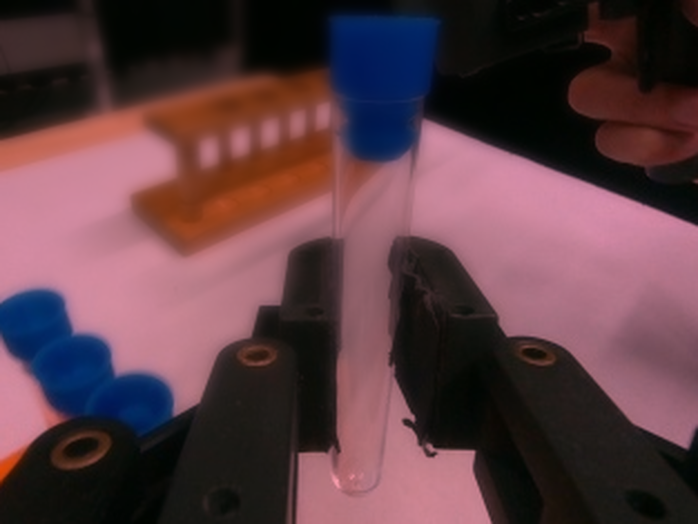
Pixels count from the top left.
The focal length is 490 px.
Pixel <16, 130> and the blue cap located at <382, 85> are 80.2 inches apart.
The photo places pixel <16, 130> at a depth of 65.1 inches.
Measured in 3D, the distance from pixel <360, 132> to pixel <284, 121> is 13.5 inches.
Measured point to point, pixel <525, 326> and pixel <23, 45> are 69.7 inches apart.
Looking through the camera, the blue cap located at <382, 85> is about 2.5 inches away.
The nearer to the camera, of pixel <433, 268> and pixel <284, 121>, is pixel <433, 268>.
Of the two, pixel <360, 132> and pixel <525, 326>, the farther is pixel <525, 326>.
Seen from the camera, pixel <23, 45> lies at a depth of 57.4 inches.
